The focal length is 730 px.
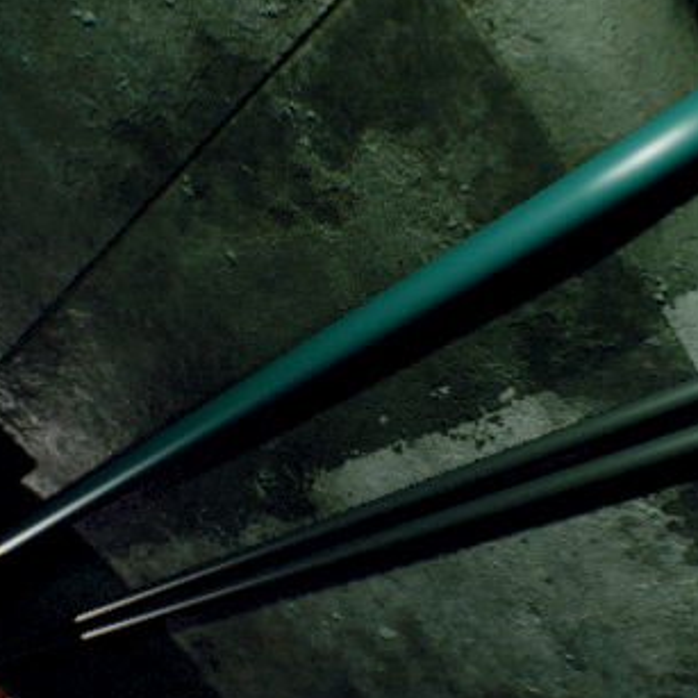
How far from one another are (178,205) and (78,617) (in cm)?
225

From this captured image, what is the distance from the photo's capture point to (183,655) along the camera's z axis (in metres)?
3.21

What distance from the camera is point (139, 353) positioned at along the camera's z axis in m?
2.40

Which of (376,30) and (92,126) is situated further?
(92,126)

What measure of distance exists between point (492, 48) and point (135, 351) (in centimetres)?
146

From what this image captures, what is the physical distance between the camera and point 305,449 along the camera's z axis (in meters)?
2.28

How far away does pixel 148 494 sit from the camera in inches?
109

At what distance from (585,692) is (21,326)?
2.23 metres

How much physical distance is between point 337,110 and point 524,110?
1.37 ft

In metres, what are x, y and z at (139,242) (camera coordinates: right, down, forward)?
(-0.62, -0.30, 2.14)

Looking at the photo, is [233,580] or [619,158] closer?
[619,158]

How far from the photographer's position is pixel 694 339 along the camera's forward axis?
1.61m

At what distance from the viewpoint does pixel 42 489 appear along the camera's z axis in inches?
123

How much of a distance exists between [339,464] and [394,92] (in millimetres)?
1100

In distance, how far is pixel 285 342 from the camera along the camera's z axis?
2.12 metres

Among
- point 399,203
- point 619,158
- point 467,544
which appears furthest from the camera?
point 467,544

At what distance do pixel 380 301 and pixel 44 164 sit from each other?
105 cm

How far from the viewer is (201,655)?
3134 millimetres

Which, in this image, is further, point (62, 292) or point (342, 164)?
point (62, 292)

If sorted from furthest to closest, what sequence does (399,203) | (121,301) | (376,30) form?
(121,301)
(399,203)
(376,30)

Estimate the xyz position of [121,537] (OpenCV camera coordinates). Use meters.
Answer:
(-0.98, 0.82, 3.01)

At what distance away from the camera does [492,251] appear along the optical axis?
1595 mm

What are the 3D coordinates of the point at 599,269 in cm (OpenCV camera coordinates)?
(54, -16, 163)
